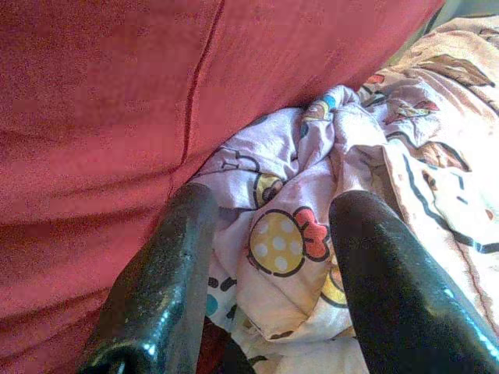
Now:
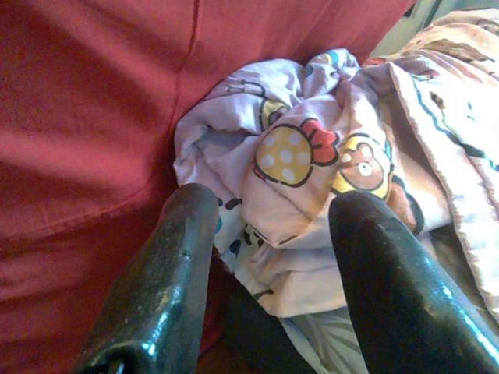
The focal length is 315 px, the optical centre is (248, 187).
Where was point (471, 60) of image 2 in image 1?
[471, 84]
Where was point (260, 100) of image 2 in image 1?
[254, 176]
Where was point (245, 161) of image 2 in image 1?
[240, 239]
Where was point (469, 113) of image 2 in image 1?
[460, 193]
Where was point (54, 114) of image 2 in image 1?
[52, 260]
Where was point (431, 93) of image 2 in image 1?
[423, 173]
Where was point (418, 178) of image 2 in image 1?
hidden
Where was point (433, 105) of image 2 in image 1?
[424, 187]
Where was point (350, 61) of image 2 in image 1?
[347, 96]
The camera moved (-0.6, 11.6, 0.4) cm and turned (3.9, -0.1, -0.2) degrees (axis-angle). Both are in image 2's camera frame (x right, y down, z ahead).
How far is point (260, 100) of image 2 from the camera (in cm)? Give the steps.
Same point in image 1: (254, 176)
Lens distortion: small
Corrected for the turn = (254, 176) rotated by (-3.9, 0.1, 0.2) degrees = (255, 197)
Disparity in y = 197 − 100 = 97 px
Pixels from centre = 197 − 187 = 10 px
Depth = (focal length × move down − pixels from centre × move ahead) / disparity = (315 × 11.6 − 10 × 0.4) / 97 = (3654 − 4) / 97 = 3650 / 97 = 37.6 cm
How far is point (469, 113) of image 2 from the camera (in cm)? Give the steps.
Same point in image 1: (460, 193)
Lens distortion: small
Corrected for the turn = (460, 193) rotated by (-3.9, 0.1, 0.2) degrees = (462, 215)
Disparity in y = 215 − 113 = 102 px
Pixels from centre = 215 − 187 = 28 px
Depth = (focal length × move down − pixels from centre × move ahead) / disparity = (315 × 11.6 − 28 × 0.4) / 102 = (3654 − 11.2) / 102 = 3642.8 / 102 = 35.7 cm
